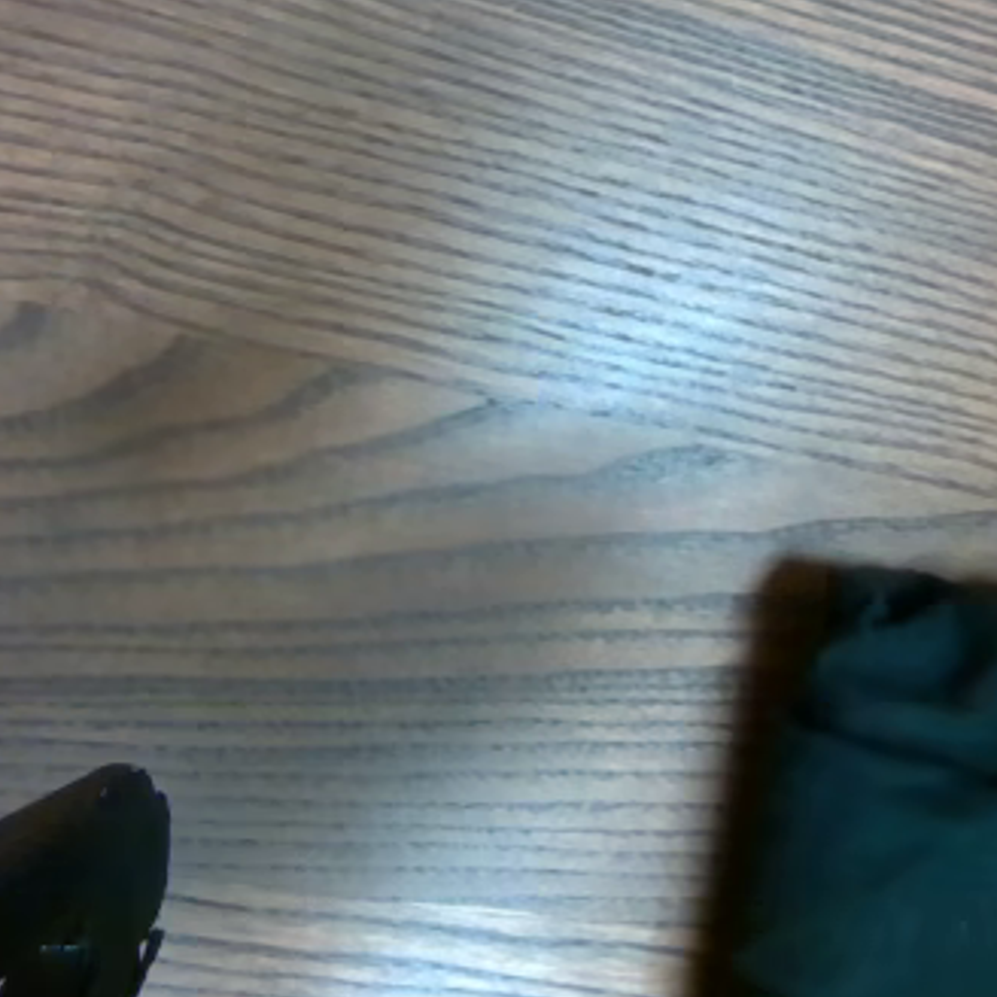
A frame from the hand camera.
So how far away from us is the dark fabric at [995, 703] in this picture?
=> The z-distance from the camera to the dark fabric is 22.9 centimeters.
Does aligning the hand with the dark fabric involve moving right?
=> Yes
